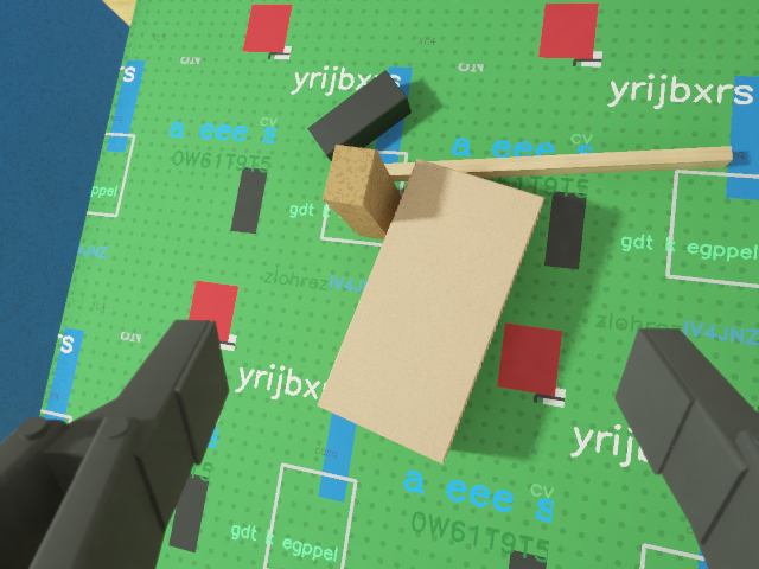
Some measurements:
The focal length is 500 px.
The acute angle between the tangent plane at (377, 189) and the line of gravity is 0 degrees.
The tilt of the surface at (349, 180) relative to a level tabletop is 0 degrees.
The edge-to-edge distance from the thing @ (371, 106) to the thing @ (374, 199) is 0.031 m.
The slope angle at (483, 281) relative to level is 0 degrees.
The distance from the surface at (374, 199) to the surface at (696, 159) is 0.201 m.
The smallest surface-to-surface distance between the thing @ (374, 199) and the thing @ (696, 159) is 0.007 m.
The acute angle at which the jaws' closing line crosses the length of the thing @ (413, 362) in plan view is 69 degrees.
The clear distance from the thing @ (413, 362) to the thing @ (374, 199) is 0.008 m.
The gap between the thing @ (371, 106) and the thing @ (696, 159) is 0.013 m.
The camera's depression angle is 75 degrees.
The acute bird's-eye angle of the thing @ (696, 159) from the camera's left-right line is 2 degrees.
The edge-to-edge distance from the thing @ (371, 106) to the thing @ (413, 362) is 0.051 m.
